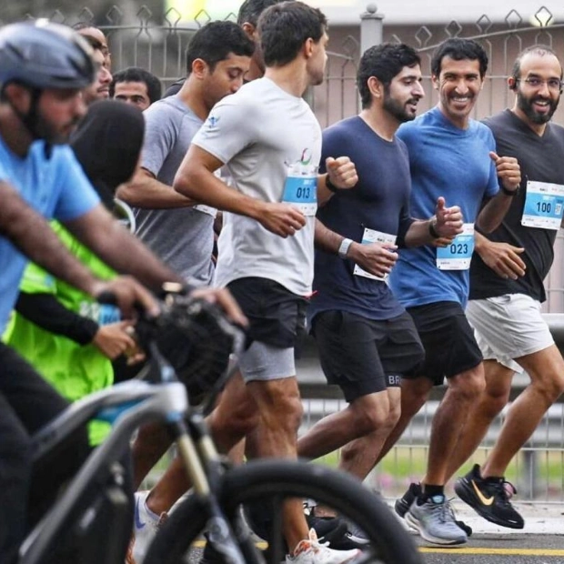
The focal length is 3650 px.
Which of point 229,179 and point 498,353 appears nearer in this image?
point 229,179

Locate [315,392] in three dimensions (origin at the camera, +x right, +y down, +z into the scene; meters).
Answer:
(0.15, 0.51, 16.92)

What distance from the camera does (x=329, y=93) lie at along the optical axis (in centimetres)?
1733

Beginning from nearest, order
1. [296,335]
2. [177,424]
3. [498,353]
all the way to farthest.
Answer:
[177,424] < [296,335] < [498,353]

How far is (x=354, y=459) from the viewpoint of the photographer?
540 inches

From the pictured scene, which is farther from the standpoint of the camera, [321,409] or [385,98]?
[321,409]

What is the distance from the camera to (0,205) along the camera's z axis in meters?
7.79

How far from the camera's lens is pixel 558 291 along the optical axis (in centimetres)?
1734

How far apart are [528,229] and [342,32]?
3180 millimetres

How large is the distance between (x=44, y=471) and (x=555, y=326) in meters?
8.84

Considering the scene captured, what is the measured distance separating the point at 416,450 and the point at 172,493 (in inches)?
203

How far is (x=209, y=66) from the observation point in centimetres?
1320

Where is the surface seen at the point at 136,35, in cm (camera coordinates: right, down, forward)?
(-69, -117, 1733)

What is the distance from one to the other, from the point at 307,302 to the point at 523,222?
10.5ft

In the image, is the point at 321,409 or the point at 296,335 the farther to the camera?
the point at 321,409

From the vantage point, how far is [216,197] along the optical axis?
11.9 meters

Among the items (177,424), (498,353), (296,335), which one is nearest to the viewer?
(177,424)

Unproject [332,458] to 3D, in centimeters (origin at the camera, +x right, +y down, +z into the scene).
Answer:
(26, 91, 1878)

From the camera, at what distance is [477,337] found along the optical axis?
16.1 metres

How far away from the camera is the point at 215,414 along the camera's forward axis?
42.6ft

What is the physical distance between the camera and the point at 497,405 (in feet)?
51.4

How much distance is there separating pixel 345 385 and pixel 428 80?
447 cm

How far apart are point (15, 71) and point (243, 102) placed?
4.44m
